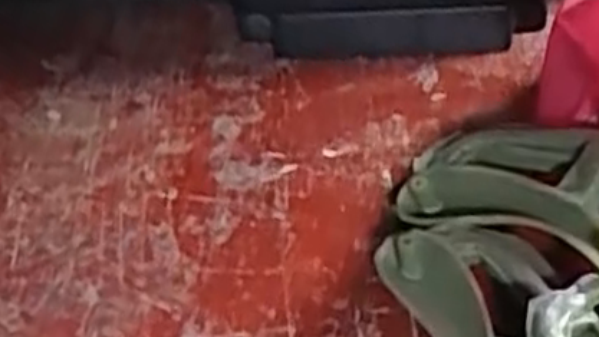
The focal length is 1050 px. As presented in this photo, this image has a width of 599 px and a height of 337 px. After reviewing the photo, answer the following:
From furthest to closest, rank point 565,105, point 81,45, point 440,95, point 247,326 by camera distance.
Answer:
point 81,45 > point 440,95 > point 565,105 > point 247,326

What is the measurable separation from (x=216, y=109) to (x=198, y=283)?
0.06m

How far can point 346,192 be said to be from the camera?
22.0 cm

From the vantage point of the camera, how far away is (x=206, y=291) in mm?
202

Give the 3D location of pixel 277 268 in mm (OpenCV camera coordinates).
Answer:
(-4, 19, 204)

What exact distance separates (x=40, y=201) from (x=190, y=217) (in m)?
0.03

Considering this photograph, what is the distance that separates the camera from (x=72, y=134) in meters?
0.24

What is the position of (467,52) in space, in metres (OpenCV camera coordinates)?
(0.041, -0.028, 0.253)

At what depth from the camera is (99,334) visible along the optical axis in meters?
0.20

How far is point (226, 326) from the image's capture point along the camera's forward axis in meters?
0.19

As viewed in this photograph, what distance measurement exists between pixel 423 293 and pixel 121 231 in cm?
6.4

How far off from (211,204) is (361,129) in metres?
0.04

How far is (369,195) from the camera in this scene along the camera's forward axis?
21.8cm

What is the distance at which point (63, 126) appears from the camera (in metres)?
0.25

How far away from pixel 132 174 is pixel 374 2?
69 millimetres

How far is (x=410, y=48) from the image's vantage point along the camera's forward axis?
0.26m

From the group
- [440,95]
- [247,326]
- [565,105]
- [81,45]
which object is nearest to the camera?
[247,326]

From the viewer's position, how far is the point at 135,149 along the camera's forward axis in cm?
23.7

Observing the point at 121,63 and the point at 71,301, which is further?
the point at 121,63

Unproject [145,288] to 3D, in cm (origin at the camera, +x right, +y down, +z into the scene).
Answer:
(-2.9, 2.3, 20.4)

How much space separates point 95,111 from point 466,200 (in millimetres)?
94

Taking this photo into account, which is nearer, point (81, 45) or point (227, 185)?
point (227, 185)

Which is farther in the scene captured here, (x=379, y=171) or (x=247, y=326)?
(x=379, y=171)
